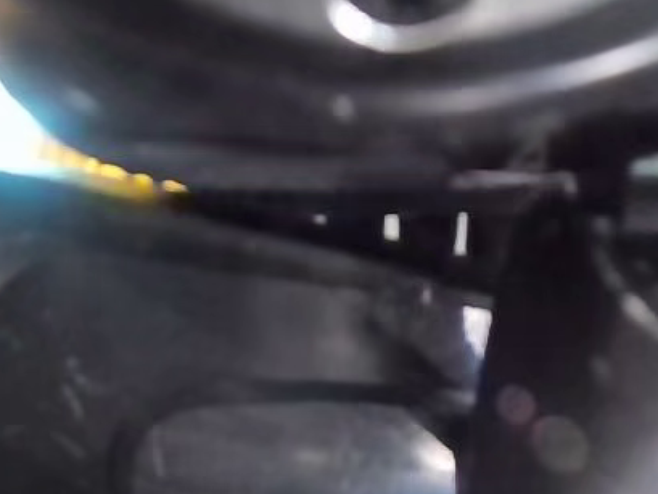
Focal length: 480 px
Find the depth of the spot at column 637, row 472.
4.0 cm.
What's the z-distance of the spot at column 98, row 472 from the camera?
7.3 cm.
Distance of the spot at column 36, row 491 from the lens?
7.1 cm.
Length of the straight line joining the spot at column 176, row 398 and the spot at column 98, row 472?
1.5 cm.
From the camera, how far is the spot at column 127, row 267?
8.1 cm.
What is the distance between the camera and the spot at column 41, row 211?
8.1 cm.
